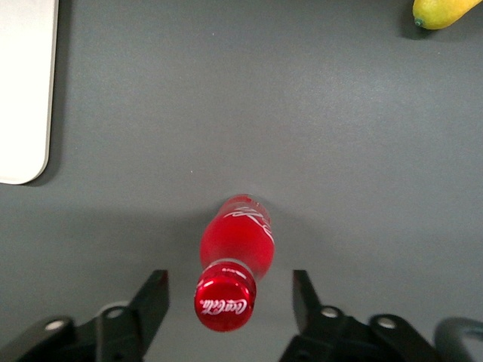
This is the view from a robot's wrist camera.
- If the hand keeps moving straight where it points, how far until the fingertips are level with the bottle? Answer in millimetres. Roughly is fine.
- 21 mm
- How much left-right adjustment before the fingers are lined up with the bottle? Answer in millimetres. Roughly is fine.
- right by 5 mm
